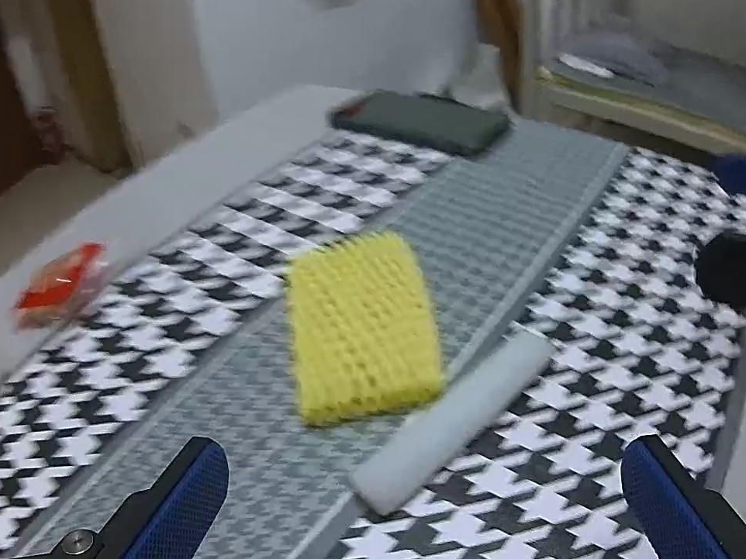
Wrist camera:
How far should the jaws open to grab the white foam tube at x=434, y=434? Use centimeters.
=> about 2.1 cm
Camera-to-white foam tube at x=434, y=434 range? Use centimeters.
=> about 18.6 cm
